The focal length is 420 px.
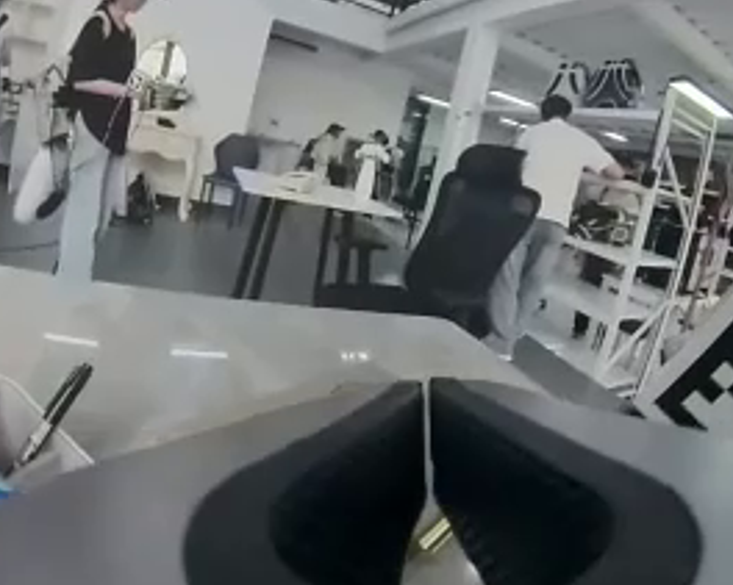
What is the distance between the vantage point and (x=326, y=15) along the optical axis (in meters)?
4.620

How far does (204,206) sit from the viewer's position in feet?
12.746

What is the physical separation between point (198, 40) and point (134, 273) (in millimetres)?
2286

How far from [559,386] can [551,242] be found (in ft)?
2.577

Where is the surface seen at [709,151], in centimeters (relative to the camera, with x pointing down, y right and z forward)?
(-72.4, 206.2, 193.0)

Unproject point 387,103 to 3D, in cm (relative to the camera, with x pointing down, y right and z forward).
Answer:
(-283.6, 28.7, 586.9)

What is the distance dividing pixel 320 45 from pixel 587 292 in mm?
4863

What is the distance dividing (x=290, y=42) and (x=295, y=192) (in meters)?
4.582

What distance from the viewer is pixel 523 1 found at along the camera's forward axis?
8.286 ft

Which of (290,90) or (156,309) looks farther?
(290,90)

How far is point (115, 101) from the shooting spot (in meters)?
1.517

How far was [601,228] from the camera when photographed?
2397 mm

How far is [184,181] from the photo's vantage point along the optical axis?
136.53 inches

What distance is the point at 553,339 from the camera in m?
2.929

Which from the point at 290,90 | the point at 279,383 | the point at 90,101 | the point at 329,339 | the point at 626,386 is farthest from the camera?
the point at 290,90

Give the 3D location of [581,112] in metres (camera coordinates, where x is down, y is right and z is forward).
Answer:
(-1.086, 1.372, 2.253)

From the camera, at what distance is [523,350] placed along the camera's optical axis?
2.547 m

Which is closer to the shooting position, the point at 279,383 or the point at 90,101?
the point at 279,383

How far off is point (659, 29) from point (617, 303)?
6.614 ft

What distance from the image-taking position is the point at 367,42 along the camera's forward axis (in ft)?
16.268

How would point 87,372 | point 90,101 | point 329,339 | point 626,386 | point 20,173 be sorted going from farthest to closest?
1. point 20,173
2. point 626,386
3. point 90,101
4. point 329,339
5. point 87,372

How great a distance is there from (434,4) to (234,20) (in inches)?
82.41

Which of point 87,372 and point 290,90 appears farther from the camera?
point 290,90
